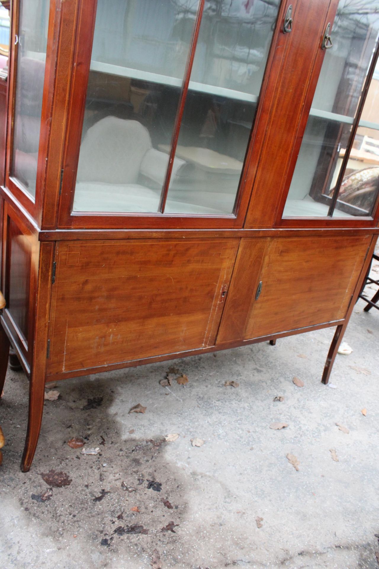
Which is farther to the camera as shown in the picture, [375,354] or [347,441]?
[375,354]

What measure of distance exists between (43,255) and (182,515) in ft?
3.81

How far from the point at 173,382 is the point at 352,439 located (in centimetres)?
103

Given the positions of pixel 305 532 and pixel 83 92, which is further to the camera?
pixel 305 532

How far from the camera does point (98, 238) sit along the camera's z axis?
63.4 inches

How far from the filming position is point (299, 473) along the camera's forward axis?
2189 mm

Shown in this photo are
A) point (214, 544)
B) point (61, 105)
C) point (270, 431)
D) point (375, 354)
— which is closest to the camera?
point (61, 105)

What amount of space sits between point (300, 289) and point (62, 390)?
53.4 inches

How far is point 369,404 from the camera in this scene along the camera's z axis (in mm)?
2832

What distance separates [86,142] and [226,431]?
158 cm

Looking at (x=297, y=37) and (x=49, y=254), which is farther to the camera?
(x=297, y=37)

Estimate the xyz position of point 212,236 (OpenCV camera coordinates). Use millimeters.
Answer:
(96, -201, 1913)

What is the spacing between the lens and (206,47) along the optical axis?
5.40ft

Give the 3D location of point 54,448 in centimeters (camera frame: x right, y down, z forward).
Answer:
(-60, 73, 203)

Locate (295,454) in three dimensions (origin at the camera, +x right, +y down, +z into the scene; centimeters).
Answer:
(53, 85, 230)

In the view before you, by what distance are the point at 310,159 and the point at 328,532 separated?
64.4 inches

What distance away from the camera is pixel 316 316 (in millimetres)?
2615

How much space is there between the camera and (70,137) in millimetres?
1438

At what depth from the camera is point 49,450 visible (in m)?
2.01

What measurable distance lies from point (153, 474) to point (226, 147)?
1.43m

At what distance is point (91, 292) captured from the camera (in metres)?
1.71

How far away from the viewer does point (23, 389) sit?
7.63 feet

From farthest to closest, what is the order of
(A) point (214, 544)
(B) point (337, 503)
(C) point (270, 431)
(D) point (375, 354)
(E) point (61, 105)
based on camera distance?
1. (D) point (375, 354)
2. (C) point (270, 431)
3. (B) point (337, 503)
4. (A) point (214, 544)
5. (E) point (61, 105)
